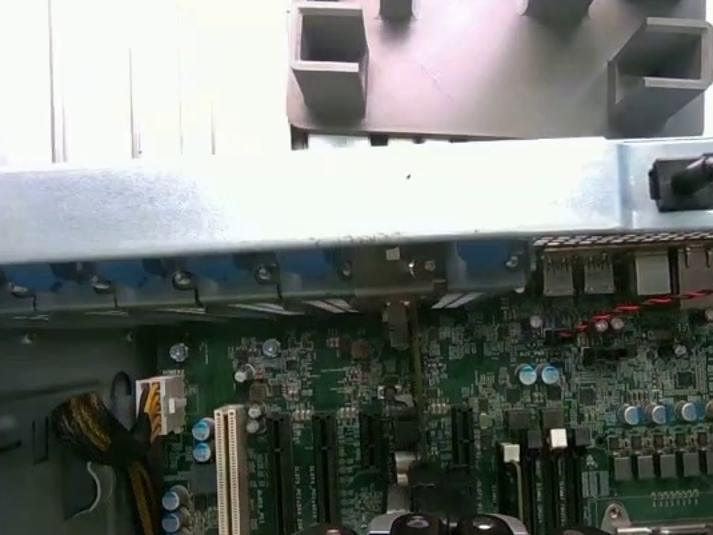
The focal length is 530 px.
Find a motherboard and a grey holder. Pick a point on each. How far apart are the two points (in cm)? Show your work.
Motherboard: pixel (539, 410), depth ≈ 23.7 cm
Grey holder: pixel (664, 67), depth ≈ 24.1 cm
Offset in the image plane ≈ 16.9 cm
Depth offset = 24.1 − 23.7 = 0.4 cm
Straight-line distance = √(offset in the image plane² + depth offset²) = √(16.9² + 0.4²) = 16.9 cm
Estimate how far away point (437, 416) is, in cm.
23.6
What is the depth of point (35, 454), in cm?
16.6
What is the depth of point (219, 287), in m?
0.129
